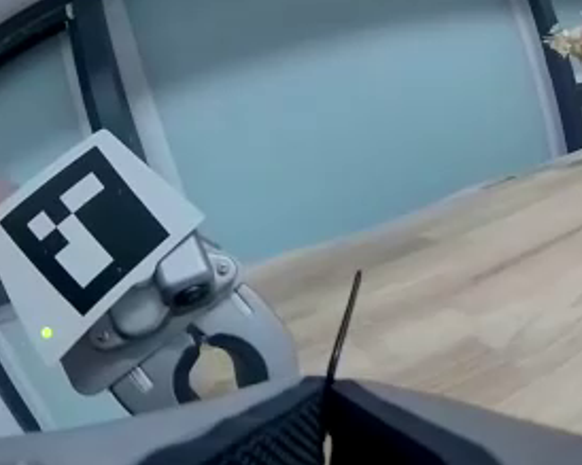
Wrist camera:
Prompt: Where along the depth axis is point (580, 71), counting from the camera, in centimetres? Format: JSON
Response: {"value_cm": 105.9}

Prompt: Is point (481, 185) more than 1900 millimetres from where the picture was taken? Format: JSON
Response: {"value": false}

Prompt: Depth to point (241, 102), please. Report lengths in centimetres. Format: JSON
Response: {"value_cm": 103.2}

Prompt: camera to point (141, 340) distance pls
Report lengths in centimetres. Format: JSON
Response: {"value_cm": 14.7}

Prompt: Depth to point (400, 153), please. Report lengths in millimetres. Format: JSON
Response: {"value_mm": 1099}

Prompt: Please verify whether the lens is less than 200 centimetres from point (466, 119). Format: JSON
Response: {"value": true}

